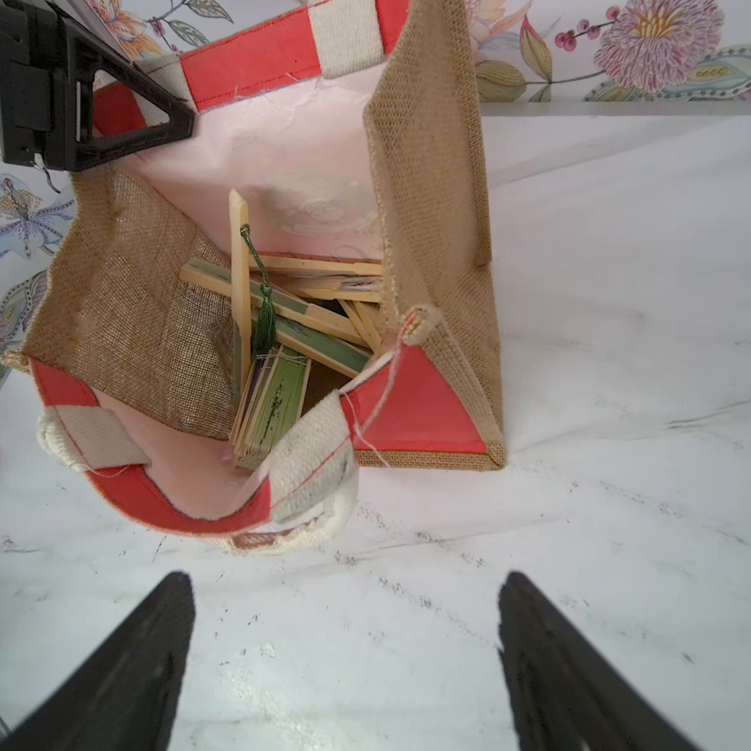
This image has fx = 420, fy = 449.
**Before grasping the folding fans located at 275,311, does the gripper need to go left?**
Yes

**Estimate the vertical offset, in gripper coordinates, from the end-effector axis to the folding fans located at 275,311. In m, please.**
Down by 0.03 m

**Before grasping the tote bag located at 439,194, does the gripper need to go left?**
No

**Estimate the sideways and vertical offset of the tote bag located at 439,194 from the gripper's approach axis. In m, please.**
Right by 0.05 m, up by 0.06 m

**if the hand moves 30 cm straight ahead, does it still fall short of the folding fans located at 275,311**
No

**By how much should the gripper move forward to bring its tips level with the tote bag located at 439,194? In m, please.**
0.18 m

